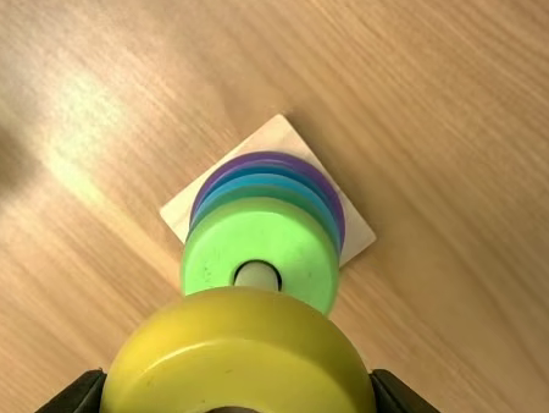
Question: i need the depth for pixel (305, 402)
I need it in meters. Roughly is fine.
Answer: About 0.08 meters from the camera.

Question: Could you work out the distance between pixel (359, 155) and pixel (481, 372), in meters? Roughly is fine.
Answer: It's about 0.15 meters.

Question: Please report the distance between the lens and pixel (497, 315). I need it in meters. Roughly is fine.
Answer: About 0.28 meters.

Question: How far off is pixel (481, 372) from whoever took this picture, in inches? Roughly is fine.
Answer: Somewhere near 11 inches.

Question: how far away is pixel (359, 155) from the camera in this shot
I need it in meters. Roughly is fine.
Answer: Pixel (359, 155) sits about 0.27 meters away.

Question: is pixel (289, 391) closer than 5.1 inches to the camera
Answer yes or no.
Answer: Yes.

